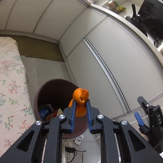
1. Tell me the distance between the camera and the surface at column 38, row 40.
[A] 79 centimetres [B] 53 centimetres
[A]
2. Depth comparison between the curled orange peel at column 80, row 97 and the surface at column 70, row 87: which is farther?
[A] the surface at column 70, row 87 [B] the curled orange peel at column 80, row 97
[A]
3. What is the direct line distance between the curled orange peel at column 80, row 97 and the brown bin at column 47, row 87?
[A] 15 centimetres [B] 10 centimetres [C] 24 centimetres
[C]
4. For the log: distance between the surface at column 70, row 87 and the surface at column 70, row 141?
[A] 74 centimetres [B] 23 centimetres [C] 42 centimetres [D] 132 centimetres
[C]
